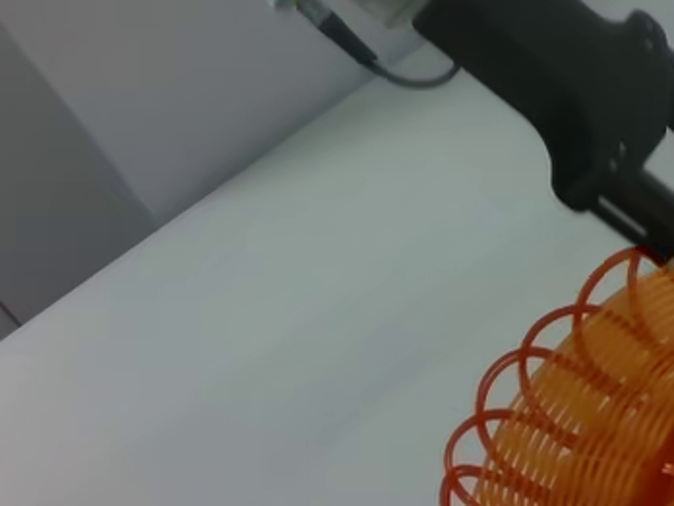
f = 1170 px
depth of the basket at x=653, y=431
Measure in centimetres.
42.1 centimetres
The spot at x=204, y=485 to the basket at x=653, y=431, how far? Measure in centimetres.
24.9 centimetres
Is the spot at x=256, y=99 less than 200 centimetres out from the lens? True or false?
true
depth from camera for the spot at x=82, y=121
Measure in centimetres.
87.4 centimetres
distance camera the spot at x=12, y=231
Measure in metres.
1.240 metres
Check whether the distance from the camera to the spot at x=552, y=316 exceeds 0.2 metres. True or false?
true
